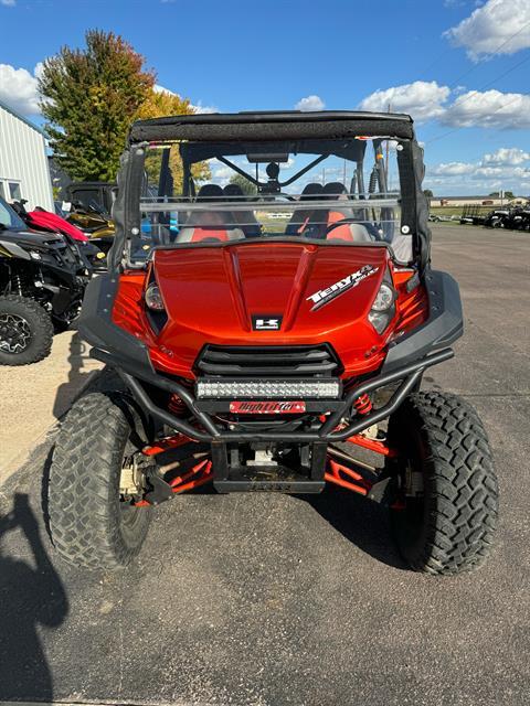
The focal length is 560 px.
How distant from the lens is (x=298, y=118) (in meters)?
2.80

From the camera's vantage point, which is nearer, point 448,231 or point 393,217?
point 393,217

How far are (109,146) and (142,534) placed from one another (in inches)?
1050

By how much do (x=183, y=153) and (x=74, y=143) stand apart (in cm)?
2622

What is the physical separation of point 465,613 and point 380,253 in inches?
64.3

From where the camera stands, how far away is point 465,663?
214 cm

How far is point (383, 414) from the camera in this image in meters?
2.25

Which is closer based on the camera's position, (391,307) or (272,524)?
(391,307)

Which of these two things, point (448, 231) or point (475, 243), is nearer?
point (475, 243)

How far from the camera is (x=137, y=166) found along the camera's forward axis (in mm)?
2963

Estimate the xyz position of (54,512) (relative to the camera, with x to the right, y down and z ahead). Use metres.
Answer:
(-0.90, 0.68, 2.41)

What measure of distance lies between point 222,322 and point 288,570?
1297 millimetres

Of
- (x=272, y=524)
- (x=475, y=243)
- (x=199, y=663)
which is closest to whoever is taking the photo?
(x=199, y=663)

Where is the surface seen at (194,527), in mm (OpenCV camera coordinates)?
(-378, 944, 3039)

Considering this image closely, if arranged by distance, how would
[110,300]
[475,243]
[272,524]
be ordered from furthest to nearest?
[475,243]
[272,524]
[110,300]

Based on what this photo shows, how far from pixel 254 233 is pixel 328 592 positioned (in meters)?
1.85

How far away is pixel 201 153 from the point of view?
3.21 m

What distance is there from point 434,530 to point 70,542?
1551 millimetres

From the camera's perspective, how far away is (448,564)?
8.00 feet

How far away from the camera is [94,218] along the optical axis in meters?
12.7

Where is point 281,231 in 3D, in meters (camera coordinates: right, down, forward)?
(0.09, -0.67, 3.08)

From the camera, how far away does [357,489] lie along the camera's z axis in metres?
2.61

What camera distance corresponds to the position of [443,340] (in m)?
2.30
